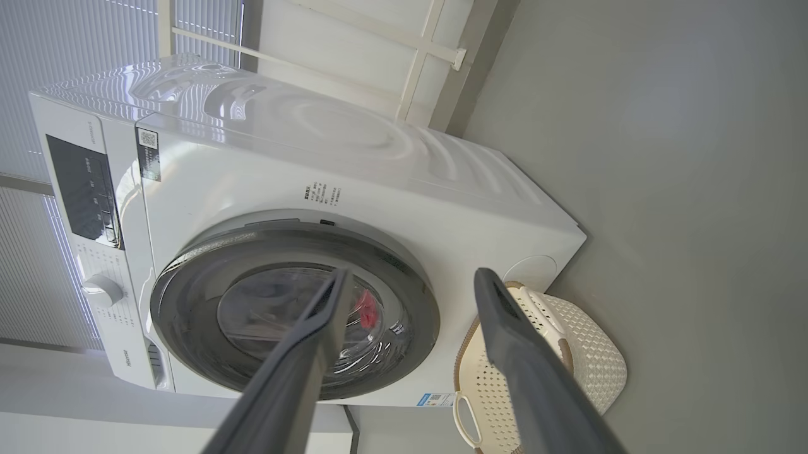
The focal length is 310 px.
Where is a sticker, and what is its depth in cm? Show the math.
Location: (324, 194)
Edge pixels: (305, 189), (339, 197)
Size in the image = √((339 - 305)² + (197 - 189)²) = 35 px
True size ≈ 4.7 cm
Distance from the camera = focal length × true size / size in the image = 310 × 4.7 / 35 = 41.6 cm
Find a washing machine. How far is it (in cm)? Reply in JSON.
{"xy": [240, 185], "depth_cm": 40.9}
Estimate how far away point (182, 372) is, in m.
0.61
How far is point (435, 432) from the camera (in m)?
0.99
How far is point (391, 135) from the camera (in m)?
0.62
